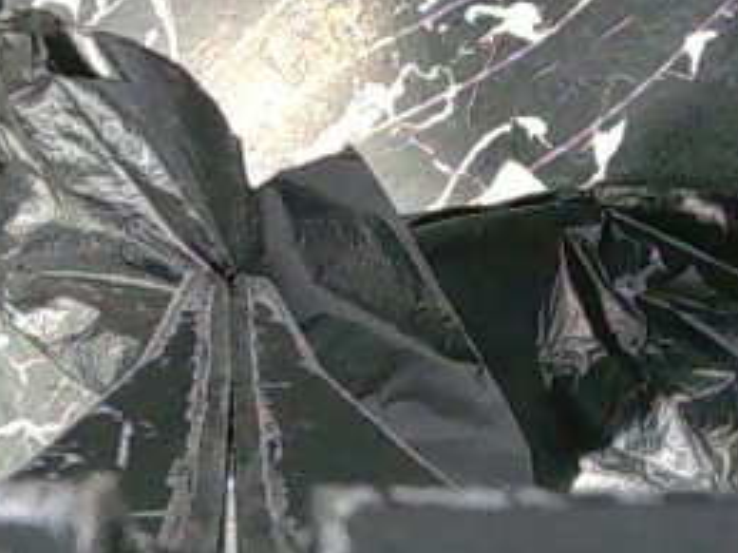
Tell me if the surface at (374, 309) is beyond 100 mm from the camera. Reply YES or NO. YES
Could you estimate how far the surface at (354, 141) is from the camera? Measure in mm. The depth is 330 mm.
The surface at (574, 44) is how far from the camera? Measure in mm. 308 mm or so.
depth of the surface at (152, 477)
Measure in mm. About 83 mm.
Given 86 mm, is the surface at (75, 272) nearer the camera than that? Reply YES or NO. NO
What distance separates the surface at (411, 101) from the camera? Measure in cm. It's roughly 32.3 cm from the lens.
